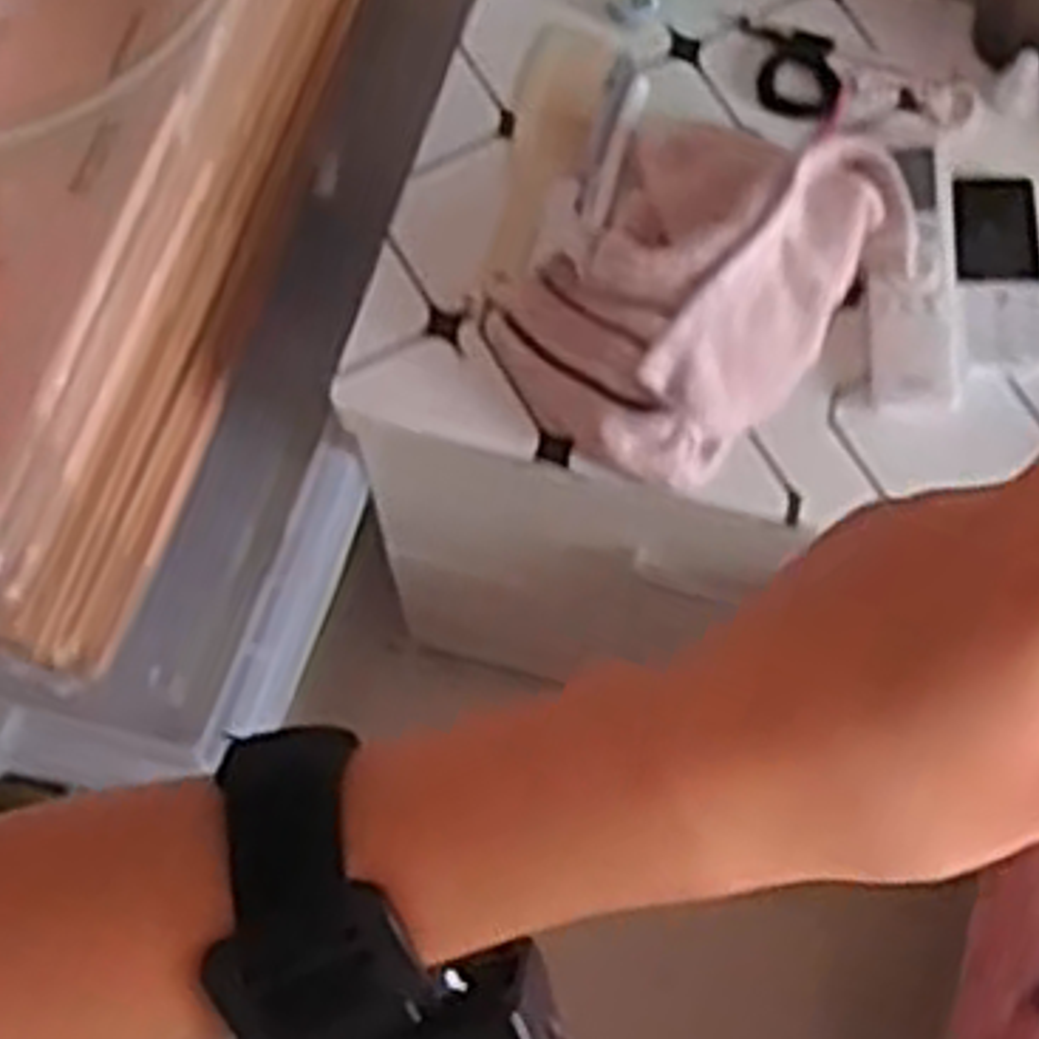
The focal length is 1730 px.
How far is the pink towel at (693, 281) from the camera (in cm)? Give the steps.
Edge pixels: (852, 133), (579, 458)
Physical span: about 24.4 cm
Apparent span = sqrt((852 - 579)^2 + (458 - 133)^2) = 424 px
Distance from the camera = focal length * physical span / apparent span = 1730 * 24.4 / 424 = 99.6 cm
